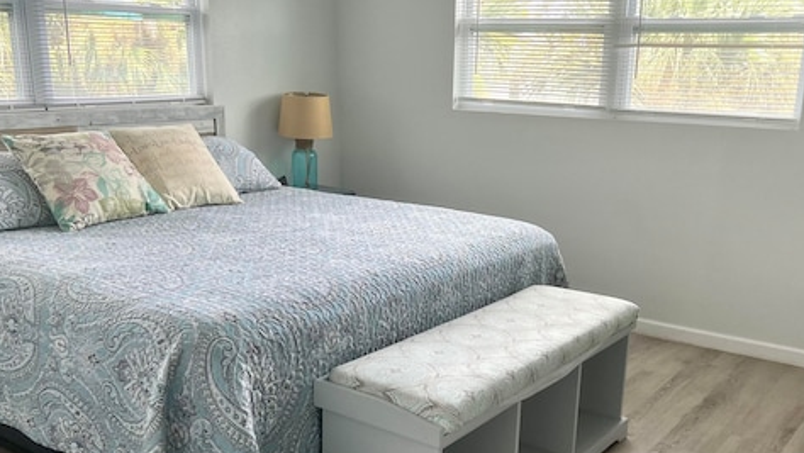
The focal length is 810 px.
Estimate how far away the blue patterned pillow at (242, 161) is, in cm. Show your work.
Opposite edges: (202, 137), (281, 185)
Real size ~ 43.6 cm
Size in pixels = sqrt((281 - 202)**2 + (185 - 137)**2) = 92 px
Distance from the camera = focal length * real size / size in pixels = 810 * 43.6 / 92 = 383.9 cm
